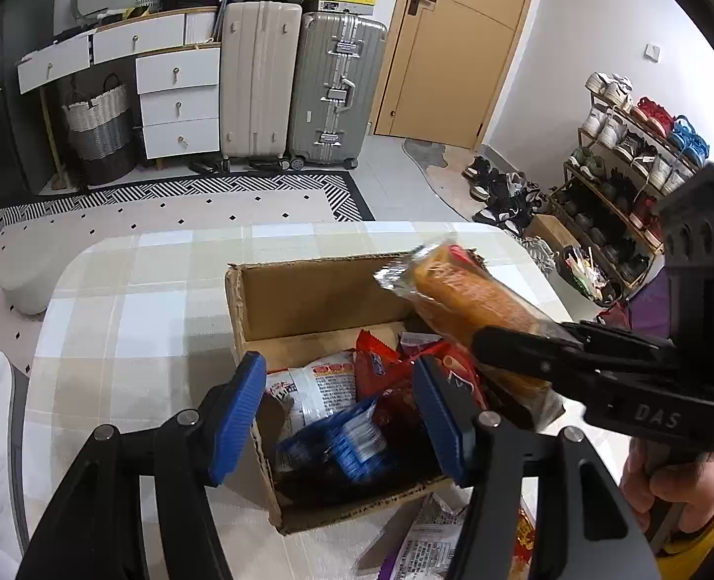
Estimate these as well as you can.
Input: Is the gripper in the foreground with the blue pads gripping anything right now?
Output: No, its blue-padded jaws are open with nothing clamped between them.
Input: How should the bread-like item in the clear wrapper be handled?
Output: Hold it gently by its wrapper so the soft-looking food inside isn't squashed.
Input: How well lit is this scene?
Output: Brightly lit, with shadow inside the box.
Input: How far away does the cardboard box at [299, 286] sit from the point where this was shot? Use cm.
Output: Looks like 25.2 cm.
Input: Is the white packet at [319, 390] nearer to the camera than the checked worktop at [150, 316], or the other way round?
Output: Looks like the white packet.
